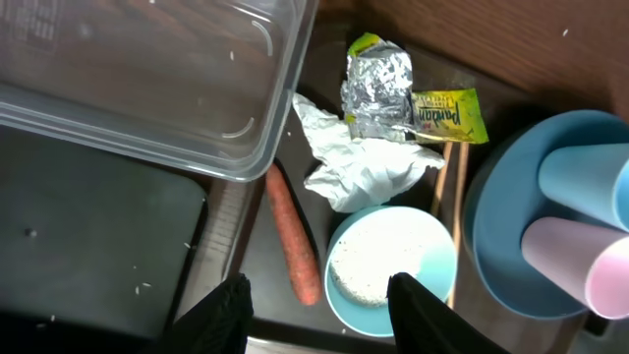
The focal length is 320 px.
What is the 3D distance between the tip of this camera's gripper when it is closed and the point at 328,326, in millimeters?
260

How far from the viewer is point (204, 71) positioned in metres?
0.263

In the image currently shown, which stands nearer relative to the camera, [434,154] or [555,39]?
[434,154]

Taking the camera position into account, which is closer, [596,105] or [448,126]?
[448,126]

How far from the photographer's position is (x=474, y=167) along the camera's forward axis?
31.9cm

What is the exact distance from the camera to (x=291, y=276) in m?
0.284

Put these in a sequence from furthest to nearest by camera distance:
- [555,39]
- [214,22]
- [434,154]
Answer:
[555,39] > [434,154] > [214,22]

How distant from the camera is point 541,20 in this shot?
307 mm

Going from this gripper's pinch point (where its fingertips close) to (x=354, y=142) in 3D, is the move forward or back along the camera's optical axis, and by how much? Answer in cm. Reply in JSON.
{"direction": "forward", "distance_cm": 18.0}

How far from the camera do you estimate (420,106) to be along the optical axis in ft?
0.947

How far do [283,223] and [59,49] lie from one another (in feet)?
0.725

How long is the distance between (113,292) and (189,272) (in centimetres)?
6.7

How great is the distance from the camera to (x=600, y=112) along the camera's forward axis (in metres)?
0.283

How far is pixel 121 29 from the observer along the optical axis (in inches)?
9.74

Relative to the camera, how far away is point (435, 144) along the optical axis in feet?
1.015

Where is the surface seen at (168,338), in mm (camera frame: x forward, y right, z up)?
(60, -28, -31)

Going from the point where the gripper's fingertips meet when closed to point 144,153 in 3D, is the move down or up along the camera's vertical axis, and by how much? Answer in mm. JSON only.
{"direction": "up", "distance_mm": 47}

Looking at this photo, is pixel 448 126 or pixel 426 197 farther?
pixel 426 197

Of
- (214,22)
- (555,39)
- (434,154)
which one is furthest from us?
(555,39)

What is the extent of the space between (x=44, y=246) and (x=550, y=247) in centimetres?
45.5

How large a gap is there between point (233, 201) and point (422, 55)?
0.215m

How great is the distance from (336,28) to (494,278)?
289 millimetres

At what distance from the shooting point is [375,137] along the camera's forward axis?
27.2cm

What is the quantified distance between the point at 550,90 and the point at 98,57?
1.369ft

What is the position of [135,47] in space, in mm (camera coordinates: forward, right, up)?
(251, -145, 103)

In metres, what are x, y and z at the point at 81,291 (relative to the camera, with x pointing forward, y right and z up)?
(0.277, -0.208, -0.100)

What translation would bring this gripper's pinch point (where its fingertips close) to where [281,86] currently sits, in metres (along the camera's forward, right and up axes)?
(0.096, -0.020, 0.089)
